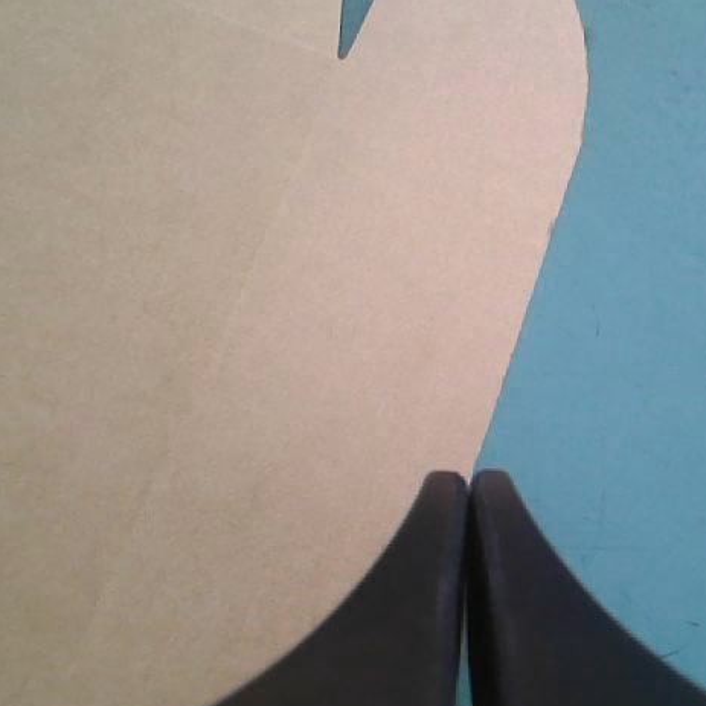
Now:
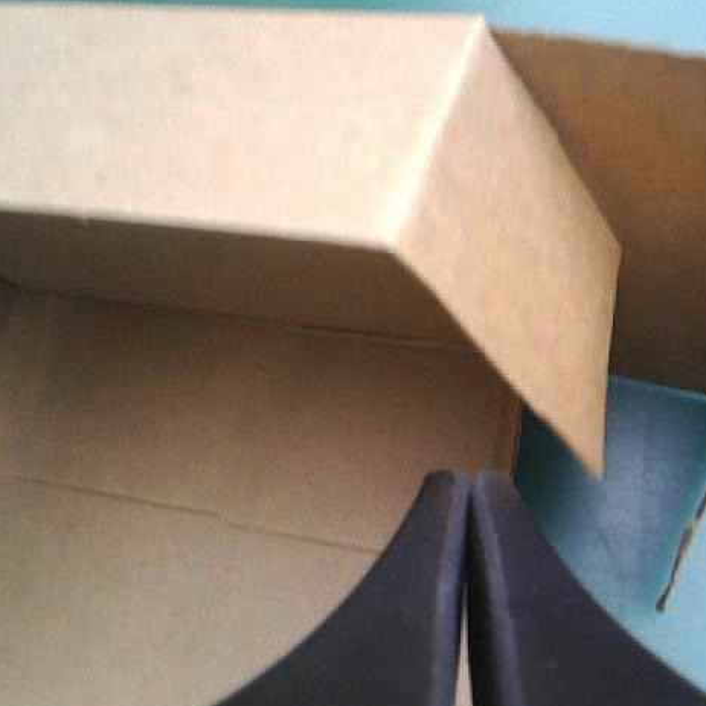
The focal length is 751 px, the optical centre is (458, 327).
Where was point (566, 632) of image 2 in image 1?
on the gripper
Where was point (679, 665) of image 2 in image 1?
[531, 409]
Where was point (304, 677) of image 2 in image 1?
on the gripper
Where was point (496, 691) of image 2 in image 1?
on the gripper
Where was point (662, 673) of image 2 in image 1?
on the gripper
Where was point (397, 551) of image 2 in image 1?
on the gripper
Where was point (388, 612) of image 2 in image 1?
on the gripper
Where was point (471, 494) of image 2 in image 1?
on the gripper
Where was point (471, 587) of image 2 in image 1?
on the gripper
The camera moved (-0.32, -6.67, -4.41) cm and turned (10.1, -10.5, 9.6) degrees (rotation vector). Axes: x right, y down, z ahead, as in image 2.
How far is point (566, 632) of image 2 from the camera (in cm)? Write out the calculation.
In image 1: it moves with the camera, so can't triangulate
Depth ≈ 7.5 cm
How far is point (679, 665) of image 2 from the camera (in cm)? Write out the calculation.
In image 1: (531, 409)
Lens distortion: small
Corrected for the turn = (531, 409) rotated by (-10.1, 10.5, -9.6) degrees = (704, 526)
Parallax in y = 526 − 665 = -139 px
Pixels from centre = 526 − 327 = 199 px
Depth = (focal length × move down − pixels from centre × move ahead) ÷ parallax = (751 × (-6.67) − 199 × (-4.41)) ÷ (-139) = (-5009.17 − (-877.59)) ÷ (-139) = -4131.58 ÷ (-139) = 29.7 cm
